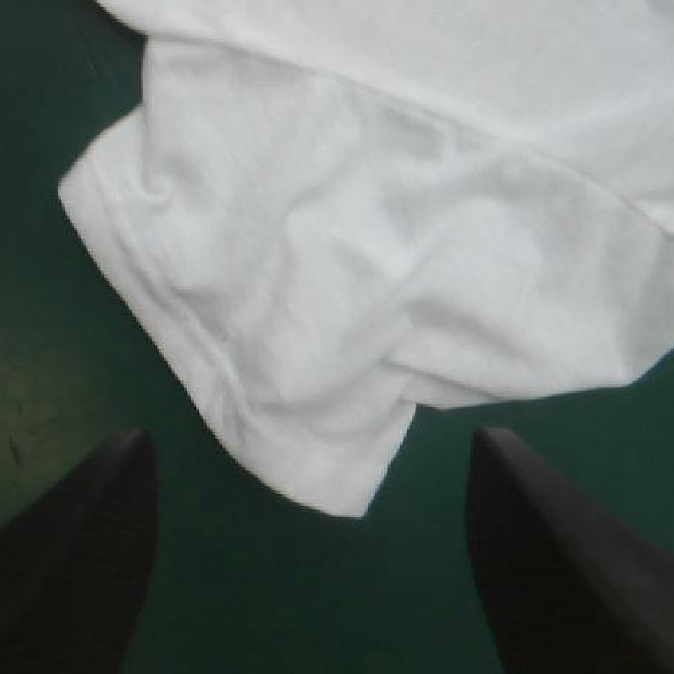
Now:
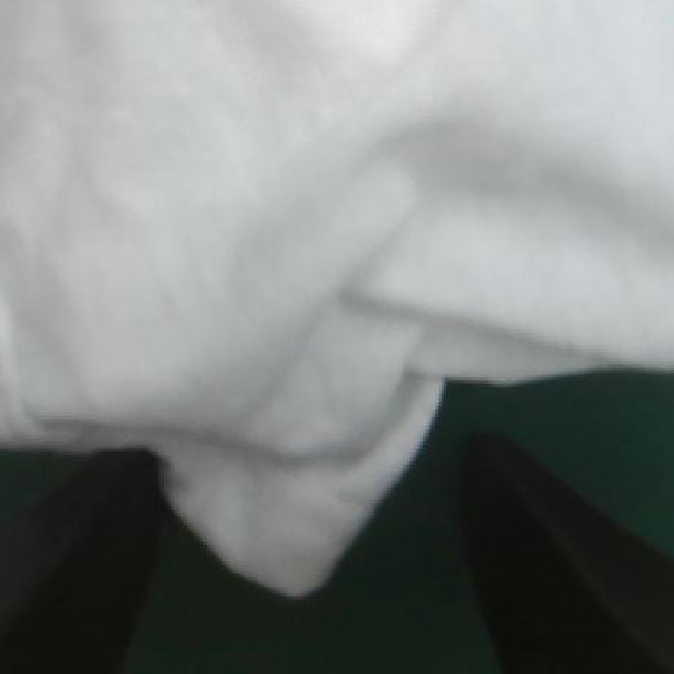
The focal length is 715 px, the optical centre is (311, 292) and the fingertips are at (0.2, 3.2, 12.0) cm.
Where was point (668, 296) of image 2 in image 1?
[505, 371]
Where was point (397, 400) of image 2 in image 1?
[396, 411]
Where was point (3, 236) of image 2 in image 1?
[235, 334]
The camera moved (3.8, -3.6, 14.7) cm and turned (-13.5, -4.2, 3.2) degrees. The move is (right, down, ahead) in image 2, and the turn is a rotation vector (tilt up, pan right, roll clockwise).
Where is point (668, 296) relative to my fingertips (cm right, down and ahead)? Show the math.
Match in image 1: (505, 371)
Lens distortion: small
With the camera's turn undone = (505, 371) rotated by (13.5, 4.2, -3.2) degrees = (563, 189)
Shift in y = 189 − 296 = -107 px
Pixels from centre = 189 − 292 = -103 px
Depth = (focal length × move down − pixels from centre × move ahead) ÷ shift = (715 × (-3.6) − (-103) × 14.7) ÷ (-107) = (-2574 − (-1514.1)) ÷ (-107) = -1059.9 ÷ (-107) = 9.9 cm
Right of the camera = (x − centre x) × depth ÷ focal length = (668 − 311) × 9.9 ÷ 715 = 4.9 cm
Down from the camera = (y − centre y) × depth ÷ focal length = (296 − 292) × 9.9 ÷ 715 = 0.1 cm
From the fingertips = (right, down, depth) − fingertips = (4.9, 0.1, 9.9) − (0.2, 3.2, 12.0) = (4.7, -3.1, -2.1) cm
Between the fingers? no
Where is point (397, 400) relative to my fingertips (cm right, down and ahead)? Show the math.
Match in image 1: (396, 411)
Lens distortion: small
With the camera's turn undone = (396, 411) rotated by (13.5, 4.2, -3.2) degrees = (451, 235)
Shift in y = 235 − 400 = -165 px
Pixels from centre = 235 − 292 = -57 px
Depth = (focal length × move down − pixels from centre × move ahead) ÷ shift = (715 × (-3.6) − (-57) × 14.7) ÷ (-165) = (-2574 − (-837.9)) ÷ (-165) = -1736.1 ÷ (-165) = 10.5 cm
Right of the camera = (x − centre x) × depth ÷ focal length = (397 − 311) × 10.5 ÷ 715 = 1.3 cm
Down from the camera = (y − centre y) × depth ÷ focal length = (400 − 292) × 10.5 ÷ 715 = 1.6 cm
From the fingertips = (right, down, depth) − fingertips = (1.3, 1.6, 10.5) − (0.2, 3.2, 12.0) = (1.1, -1.6, -1.5) cm
Between the fingers? no
